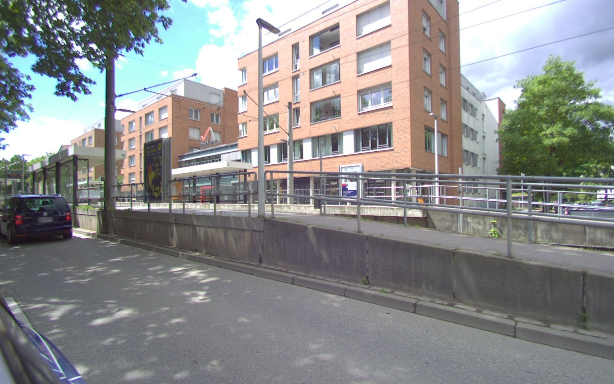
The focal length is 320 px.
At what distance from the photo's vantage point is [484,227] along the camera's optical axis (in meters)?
11.3

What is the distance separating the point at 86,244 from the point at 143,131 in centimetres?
4366

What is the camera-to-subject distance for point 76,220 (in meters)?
10.6

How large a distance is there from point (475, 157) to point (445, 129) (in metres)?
13.8

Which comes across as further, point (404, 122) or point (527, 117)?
point (527, 117)

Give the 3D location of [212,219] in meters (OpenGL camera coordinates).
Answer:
(-2.04, -0.64, -7.28)

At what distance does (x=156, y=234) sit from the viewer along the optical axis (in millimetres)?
9241

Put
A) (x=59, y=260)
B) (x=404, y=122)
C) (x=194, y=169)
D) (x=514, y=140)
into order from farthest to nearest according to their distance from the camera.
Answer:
(x=514, y=140) > (x=194, y=169) > (x=404, y=122) > (x=59, y=260)

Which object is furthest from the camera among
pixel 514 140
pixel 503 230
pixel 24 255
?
pixel 514 140

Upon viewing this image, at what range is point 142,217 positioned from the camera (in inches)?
389

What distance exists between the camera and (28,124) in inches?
1043

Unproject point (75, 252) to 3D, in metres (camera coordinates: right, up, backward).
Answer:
(-6.41, -1.68, -9.03)

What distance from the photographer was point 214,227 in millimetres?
7263

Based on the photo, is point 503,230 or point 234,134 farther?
point 234,134

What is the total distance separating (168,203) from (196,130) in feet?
129

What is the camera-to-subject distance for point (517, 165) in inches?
1167

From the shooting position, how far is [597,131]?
25159mm

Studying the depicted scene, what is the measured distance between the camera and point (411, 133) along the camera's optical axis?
69.5ft

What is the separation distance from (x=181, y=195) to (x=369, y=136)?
17.2m

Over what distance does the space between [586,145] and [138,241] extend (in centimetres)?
3204

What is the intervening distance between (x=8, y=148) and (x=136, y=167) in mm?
26425

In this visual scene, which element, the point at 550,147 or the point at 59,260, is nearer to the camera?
the point at 59,260

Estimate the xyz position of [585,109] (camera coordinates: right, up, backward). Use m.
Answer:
(22.28, 6.24, -25.07)
